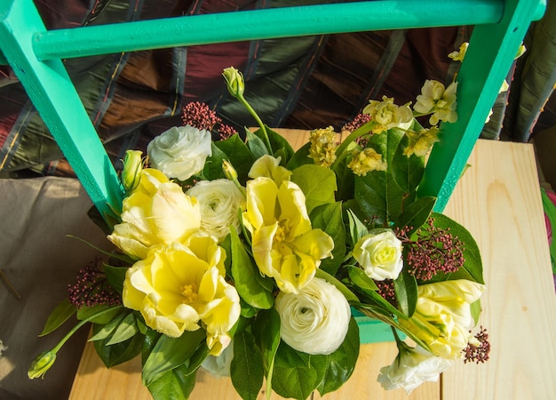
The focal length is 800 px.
Looking at the green leaf seen at x=381, y=181, how wide is it? Measure in centimetres. Tell me briefly.
=> About 4.7 cm, judging by the image.
Let's figure out how wide the bouquet of flower is. Measure in centimetres. Tell me briefly.
=> Looks like 33.7 cm.
Width across the green stem seen at x=80, y=325, please. Measure in centimetres. Tell me briefly.
=> About 0.4 cm across.
The green leaf seen at x=381, y=181 — depth? Measure in centimetres. Tell me briefly.
=> Depth: 71.2 cm.
